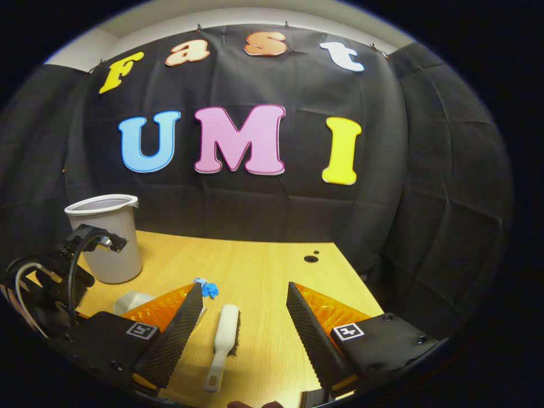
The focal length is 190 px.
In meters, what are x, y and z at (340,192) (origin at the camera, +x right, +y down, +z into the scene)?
(0.254, -0.046, 0.630)

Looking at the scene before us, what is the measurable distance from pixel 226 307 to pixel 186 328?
244 millimetres

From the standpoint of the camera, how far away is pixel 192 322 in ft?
0.304

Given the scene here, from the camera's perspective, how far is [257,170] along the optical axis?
0.572m

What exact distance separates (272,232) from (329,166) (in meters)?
0.334

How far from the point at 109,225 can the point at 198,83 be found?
0.615m

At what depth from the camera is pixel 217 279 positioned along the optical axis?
0.419 metres

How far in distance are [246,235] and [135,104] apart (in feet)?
2.498

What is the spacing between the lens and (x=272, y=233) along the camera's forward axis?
0.654 m

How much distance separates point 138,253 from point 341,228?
69.8 cm

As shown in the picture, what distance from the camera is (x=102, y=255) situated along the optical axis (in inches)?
10.09

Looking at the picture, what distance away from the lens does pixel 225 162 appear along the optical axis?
55.8 centimetres

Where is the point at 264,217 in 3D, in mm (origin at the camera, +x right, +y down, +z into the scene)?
(-26, 55, 631)

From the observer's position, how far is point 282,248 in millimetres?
625

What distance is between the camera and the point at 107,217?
0.898 feet

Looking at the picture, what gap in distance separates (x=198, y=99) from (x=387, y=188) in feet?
2.703

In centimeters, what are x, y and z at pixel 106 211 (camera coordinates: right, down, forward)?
(-35.0, 1.6, 26.6)

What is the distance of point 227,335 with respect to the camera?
8.35 inches
